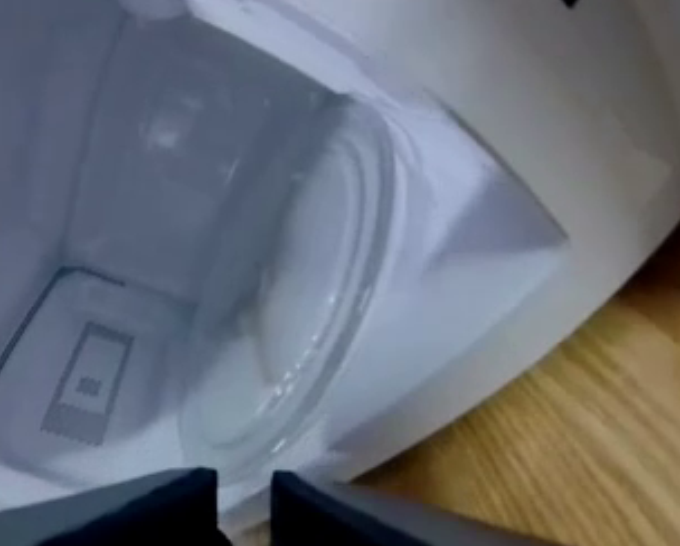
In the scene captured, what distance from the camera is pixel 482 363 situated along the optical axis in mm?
87

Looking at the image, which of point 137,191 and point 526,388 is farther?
point 137,191

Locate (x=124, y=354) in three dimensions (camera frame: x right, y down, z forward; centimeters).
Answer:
(-20.6, 7.9, 27.4)

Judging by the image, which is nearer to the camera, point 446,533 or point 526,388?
point 446,533

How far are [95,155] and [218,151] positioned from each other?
11.3 cm

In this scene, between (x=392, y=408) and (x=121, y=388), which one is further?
(x=121, y=388)

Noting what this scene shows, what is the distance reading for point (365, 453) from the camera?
0.11 meters

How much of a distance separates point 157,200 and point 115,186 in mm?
43

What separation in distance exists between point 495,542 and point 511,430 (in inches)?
1.95

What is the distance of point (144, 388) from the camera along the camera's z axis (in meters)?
0.26

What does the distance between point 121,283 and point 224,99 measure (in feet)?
0.74

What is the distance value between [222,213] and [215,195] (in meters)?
0.02

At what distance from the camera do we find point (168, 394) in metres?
0.27

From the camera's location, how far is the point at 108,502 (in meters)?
0.05

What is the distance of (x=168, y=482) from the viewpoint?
0.238 feet

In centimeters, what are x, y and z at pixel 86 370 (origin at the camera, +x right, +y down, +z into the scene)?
(-22.4, 8.7, 23.6)

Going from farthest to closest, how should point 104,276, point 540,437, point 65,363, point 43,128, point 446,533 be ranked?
point 104,276 > point 65,363 > point 43,128 > point 540,437 > point 446,533

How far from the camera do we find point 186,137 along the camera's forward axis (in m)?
0.26

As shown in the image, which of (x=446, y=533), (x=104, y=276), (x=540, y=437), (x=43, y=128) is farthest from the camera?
(x=104, y=276)

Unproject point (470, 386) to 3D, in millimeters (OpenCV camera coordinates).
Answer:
(37, 30, 92)

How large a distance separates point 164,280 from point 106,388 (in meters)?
0.14

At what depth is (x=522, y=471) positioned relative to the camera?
9.2cm

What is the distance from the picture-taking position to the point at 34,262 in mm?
236
